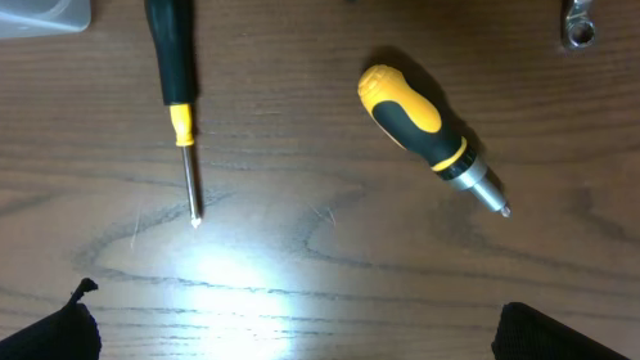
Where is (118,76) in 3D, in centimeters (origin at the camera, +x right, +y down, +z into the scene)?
(-12.0, -6.2, 24.2)

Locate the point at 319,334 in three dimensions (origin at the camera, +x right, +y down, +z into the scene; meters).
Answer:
(-0.001, 0.102, 0.273)

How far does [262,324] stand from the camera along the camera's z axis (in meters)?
0.271

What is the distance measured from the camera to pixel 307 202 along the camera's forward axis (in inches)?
10.12

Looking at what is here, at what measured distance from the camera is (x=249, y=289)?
0.267 m

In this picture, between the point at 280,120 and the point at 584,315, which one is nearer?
the point at 280,120

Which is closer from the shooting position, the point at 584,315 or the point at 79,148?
the point at 79,148

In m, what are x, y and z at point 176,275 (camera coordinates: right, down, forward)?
(-0.093, 0.062, 0.264)

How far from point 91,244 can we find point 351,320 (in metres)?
0.175

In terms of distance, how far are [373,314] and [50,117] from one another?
237 mm

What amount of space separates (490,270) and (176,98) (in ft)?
0.708

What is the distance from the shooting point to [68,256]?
26.1 centimetres

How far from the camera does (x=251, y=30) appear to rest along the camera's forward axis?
0.784 feet

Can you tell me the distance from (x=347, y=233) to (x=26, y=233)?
208mm

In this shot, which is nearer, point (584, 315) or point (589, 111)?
point (589, 111)

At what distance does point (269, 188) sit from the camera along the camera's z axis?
0.255m

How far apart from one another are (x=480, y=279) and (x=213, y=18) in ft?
0.743

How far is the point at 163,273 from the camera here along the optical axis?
0.264 meters

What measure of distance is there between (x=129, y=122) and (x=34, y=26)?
0.228 ft

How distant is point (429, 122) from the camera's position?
0.221 m

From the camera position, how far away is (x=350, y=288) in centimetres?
26.8
